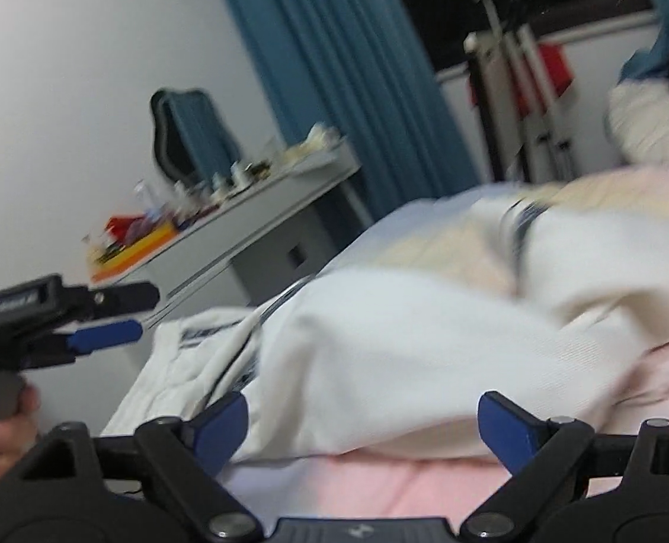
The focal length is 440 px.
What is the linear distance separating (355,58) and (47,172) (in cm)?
137.7

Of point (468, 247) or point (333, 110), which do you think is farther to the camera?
point (333, 110)

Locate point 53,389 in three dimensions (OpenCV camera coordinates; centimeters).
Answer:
(-101.9, 40.2, 132.2)

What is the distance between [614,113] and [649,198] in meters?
0.796

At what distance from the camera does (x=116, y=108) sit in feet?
5.721

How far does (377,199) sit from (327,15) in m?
0.889

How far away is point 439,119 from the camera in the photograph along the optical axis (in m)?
1.718

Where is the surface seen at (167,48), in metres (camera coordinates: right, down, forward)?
(-0.851, -1.126, 1.918)

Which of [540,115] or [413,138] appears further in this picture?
[413,138]

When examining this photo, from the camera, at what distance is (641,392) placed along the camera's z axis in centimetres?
24.0

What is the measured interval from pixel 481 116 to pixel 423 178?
0.906m

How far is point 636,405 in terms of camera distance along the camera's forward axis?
241 mm

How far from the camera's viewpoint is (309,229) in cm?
228.4

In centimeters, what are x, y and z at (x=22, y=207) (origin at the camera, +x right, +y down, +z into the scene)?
(-124.4, -27.2, 143.2)

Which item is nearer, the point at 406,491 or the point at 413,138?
the point at 406,491

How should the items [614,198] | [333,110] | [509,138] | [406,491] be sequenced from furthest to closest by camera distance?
[333,110]
[509,138]
[614,198]
[406,491]

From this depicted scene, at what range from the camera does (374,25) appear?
163.2cm

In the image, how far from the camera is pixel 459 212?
66.5 centimetres

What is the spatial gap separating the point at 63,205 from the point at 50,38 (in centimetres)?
79.2

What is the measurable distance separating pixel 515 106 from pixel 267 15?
138.0cm

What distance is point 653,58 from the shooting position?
3.207 feet

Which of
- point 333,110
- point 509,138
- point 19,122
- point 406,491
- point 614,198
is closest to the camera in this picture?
point 406,491

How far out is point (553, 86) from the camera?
1.344 m
